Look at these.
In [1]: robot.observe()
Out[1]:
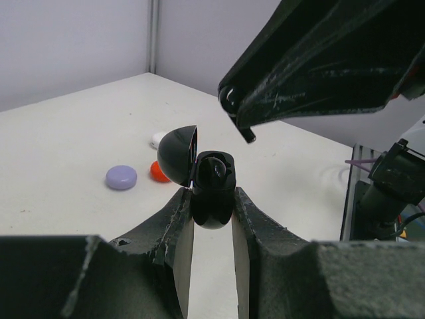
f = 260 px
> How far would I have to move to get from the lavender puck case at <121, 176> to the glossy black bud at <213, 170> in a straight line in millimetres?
336
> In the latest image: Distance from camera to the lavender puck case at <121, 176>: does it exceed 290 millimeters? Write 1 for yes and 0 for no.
1
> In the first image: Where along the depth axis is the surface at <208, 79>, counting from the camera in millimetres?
861
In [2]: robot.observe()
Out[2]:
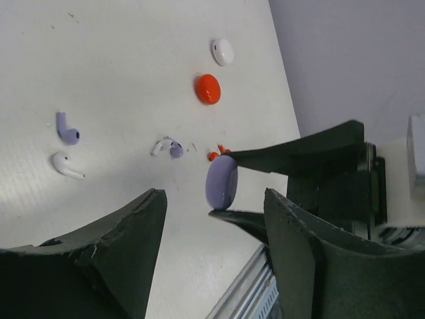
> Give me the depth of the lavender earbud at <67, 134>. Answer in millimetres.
242
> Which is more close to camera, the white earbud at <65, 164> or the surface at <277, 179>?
white earbud at <65, 164>
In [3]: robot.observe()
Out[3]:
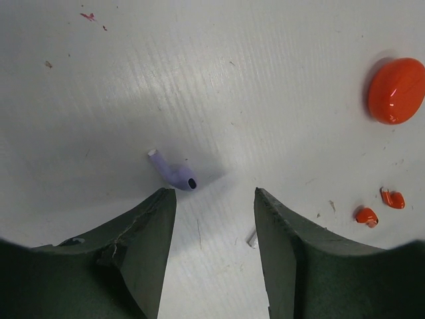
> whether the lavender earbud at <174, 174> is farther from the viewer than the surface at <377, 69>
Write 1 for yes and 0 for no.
0
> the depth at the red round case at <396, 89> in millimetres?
185
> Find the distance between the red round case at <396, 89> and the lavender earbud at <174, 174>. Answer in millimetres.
168
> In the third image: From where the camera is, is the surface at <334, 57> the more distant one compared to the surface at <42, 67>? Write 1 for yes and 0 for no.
1
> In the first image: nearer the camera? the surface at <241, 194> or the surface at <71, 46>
surface at <241, 194>
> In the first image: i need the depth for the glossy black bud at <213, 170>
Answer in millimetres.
121
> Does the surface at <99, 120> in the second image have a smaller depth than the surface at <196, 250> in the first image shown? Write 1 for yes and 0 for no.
1
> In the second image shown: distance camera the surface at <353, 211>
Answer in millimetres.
185
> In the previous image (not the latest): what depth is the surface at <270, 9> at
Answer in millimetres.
726
